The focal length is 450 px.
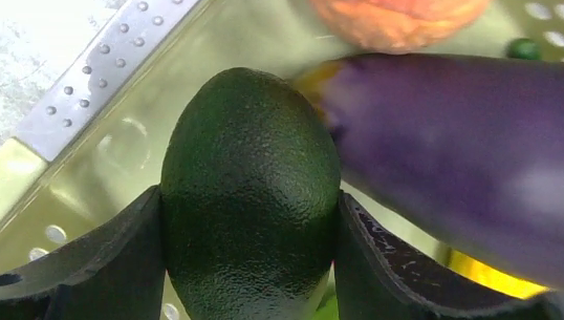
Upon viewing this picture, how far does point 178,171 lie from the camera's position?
12.5 cm

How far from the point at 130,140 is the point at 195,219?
82 millimetres

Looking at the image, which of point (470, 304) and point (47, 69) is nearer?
point (470, 304)

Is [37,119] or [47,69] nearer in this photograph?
[37,119]

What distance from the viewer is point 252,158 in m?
0.119

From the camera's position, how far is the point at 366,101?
0.159 m

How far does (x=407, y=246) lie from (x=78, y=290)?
0.065m

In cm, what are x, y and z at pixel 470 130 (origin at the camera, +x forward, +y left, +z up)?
(13.7, -5.7, 0.9)

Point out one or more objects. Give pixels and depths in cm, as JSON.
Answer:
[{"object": "basket", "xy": [147, 7], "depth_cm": 9.6}, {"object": "purple eggplant", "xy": [522, 165], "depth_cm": 13.1}, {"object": "dark green avocado", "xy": [248, 144], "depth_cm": 12.0}]

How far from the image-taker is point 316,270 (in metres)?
0.130

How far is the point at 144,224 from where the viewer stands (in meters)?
0.109

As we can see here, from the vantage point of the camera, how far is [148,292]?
0.113 meters

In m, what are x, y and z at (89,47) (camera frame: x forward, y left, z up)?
(0.098, 0.042, 0.025)

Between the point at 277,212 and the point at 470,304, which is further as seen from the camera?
the point at 277,212

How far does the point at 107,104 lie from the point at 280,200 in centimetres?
4.9

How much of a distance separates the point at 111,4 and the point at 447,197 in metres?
0.139

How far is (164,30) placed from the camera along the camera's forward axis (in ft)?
0.324

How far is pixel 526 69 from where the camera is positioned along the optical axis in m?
0.142
